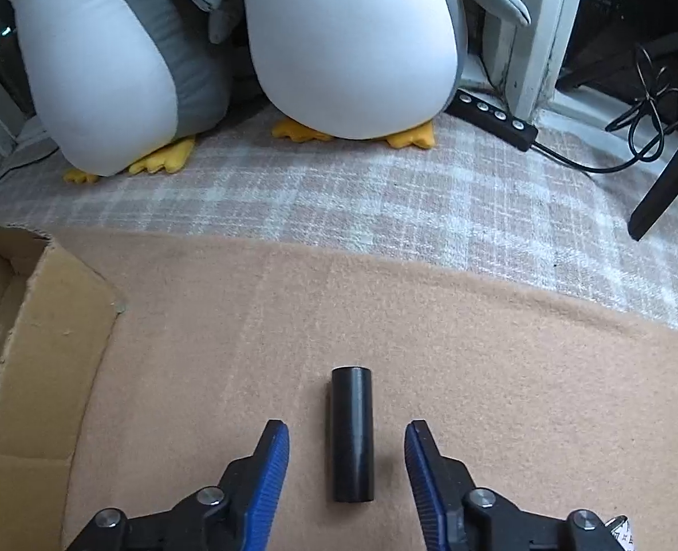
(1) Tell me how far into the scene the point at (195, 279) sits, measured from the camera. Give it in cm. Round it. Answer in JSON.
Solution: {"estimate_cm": 18}
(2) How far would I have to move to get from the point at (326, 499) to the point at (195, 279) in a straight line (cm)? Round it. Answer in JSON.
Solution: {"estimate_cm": 13}
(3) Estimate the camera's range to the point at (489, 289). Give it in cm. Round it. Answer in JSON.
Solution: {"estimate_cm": 16}
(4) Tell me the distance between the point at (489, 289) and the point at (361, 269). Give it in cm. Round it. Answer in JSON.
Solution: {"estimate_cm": 6}
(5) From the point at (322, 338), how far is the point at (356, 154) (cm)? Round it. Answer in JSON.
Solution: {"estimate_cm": 12}
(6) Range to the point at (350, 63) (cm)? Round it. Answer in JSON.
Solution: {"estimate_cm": 15}
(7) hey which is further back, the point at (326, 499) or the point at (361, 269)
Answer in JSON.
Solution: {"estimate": "point at (361, 269)"}
